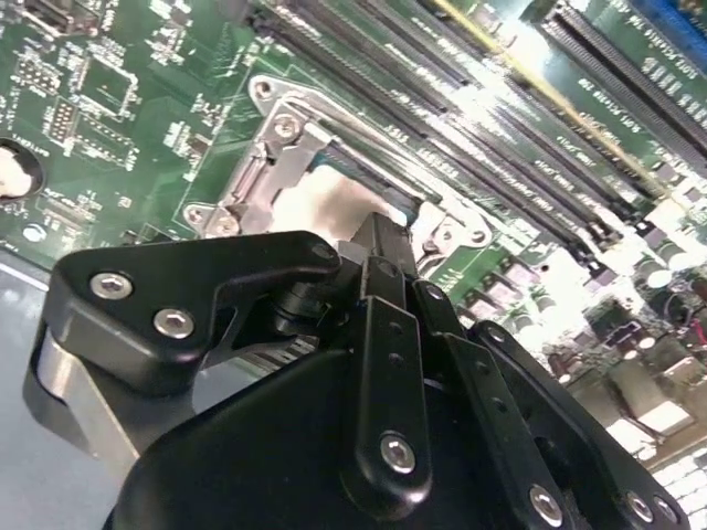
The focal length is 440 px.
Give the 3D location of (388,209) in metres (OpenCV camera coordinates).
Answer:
(0.014, -0.020, 0.164)

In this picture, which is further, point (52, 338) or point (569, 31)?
point (569, 31)

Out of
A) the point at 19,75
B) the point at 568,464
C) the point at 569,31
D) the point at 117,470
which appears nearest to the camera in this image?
the point at 117,470

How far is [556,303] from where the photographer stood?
182mm

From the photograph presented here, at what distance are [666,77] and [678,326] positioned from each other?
93 millimetres

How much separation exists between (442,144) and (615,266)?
0.249ft

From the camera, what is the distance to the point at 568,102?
143 millimetres

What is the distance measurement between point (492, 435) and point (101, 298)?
68 millimetres

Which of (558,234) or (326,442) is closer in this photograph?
(326,442)

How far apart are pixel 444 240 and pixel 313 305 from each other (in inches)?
2.98

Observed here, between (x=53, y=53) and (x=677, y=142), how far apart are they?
0.684 feet

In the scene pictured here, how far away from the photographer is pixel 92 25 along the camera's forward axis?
139 millimetres

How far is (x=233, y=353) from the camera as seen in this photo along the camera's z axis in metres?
0.102

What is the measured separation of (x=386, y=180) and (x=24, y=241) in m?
0.154

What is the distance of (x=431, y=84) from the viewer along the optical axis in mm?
141

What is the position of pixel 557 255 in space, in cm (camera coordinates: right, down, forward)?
(8.2, -0.3, 17.4)

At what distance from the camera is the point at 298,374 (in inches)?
3.07

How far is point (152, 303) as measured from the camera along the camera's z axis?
72 millimetres

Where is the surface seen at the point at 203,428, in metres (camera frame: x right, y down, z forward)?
(-0.021, 0.023, 0.061)

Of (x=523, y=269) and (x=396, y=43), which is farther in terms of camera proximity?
(x=523, y=269)

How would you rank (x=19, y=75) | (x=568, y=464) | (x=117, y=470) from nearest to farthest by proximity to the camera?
(x=117, y=470)
(x=568, y=464)
(x=19, y=75)

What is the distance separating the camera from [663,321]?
0.187 m

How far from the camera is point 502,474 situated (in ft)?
0.223
